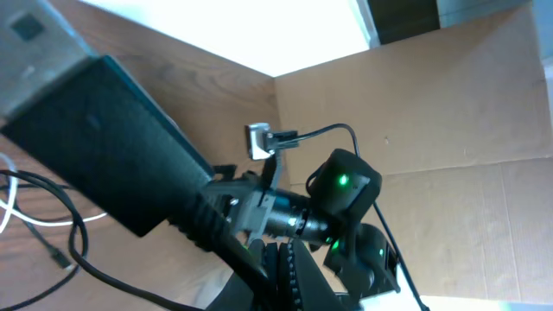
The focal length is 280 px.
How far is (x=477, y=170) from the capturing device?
31.73 inches

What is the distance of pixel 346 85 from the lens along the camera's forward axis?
3.101 feet

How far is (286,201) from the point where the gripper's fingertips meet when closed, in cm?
23.4

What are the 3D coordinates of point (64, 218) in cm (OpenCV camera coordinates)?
(-28.6, 8.3, 37.1)

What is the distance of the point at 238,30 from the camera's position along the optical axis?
25.44 inches

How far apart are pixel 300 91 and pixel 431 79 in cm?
42.1

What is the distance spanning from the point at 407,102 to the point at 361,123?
0.153 metres

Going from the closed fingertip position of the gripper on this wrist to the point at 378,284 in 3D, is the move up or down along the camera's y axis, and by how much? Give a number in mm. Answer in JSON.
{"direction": "down", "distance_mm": 114}

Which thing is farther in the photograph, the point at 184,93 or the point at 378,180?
the point at 184,93

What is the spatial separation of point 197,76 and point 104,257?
426mm

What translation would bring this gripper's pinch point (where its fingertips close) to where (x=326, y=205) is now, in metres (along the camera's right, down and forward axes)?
(0.056, 0.023, 0.227)

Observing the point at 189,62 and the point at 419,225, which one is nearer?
the point at 189,62

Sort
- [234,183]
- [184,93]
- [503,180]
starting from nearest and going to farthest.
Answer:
[234,183] → [184,93] → [503,180]

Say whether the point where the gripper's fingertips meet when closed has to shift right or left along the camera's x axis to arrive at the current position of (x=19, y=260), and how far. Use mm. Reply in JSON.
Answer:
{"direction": "left", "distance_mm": 302}

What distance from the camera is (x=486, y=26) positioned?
76.3 cm

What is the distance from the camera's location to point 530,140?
0.745 m

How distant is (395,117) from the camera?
0.889 m

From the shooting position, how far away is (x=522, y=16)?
28.69 inches

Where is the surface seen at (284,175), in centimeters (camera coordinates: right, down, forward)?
(2.3, 7.3, 103.9)

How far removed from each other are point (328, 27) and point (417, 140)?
0.441 metres

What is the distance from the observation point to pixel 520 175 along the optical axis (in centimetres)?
76.4

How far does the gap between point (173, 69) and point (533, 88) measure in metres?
0.905

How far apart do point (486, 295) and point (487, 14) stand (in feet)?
2.648

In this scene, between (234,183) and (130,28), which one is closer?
(234,183)

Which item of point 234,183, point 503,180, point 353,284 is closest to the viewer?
point 234,183

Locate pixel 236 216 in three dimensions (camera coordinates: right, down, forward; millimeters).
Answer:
(-43, 61, 285)

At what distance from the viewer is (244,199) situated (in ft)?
0.933
